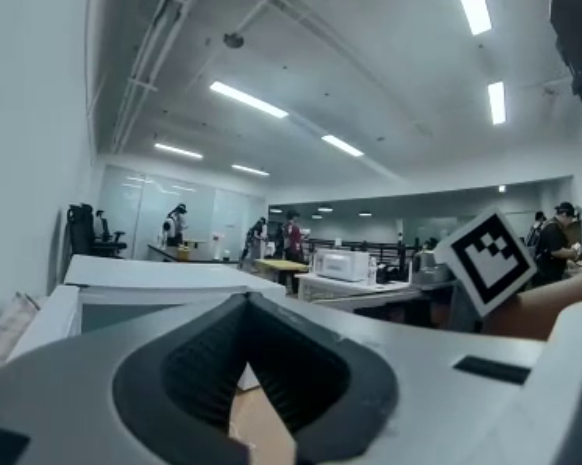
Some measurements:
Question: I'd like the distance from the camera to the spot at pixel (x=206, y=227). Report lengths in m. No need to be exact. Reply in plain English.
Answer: About 5.3 m.

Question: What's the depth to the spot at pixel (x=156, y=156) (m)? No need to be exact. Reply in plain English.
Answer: About 4.6 m.

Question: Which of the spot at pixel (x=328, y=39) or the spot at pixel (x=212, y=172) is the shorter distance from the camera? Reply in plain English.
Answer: That's the spot at pixel (x=328, y=39).

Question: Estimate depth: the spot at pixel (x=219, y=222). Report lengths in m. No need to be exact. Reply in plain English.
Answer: Roughly 5.4 m.

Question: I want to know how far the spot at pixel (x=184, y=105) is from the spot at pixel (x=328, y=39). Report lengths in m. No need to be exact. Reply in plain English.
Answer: About 3.3 m apart.

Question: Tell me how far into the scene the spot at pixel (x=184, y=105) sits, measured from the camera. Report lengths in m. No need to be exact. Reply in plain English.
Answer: I'd estimate 4.0 m.

